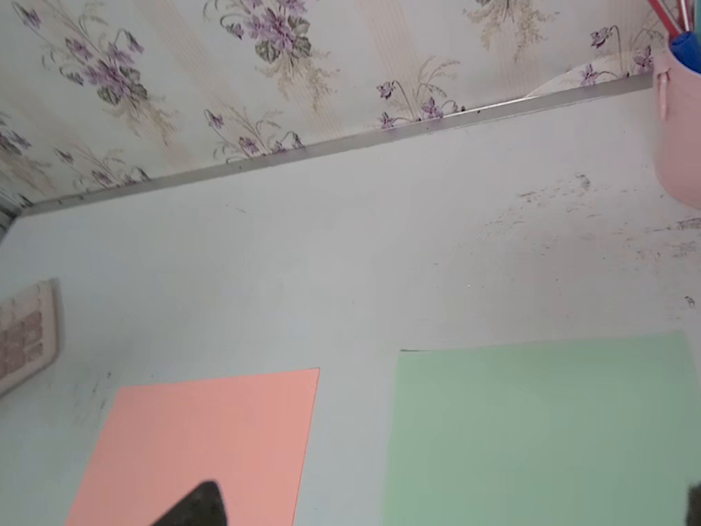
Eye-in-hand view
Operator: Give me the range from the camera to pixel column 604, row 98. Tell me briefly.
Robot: 41.2 cm.
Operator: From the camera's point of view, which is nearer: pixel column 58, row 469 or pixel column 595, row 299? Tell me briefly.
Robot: Pixel column 595, row 299, by the look of it.
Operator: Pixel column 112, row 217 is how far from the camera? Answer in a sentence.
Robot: I'd estimate 65.7 cm.
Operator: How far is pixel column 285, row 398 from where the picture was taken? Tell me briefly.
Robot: About 40.0 cm from the camera.
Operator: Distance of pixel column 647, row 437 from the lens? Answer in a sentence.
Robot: It's 26.3 cm away.
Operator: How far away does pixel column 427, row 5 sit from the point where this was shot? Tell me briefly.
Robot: Close to 46.4 cm.
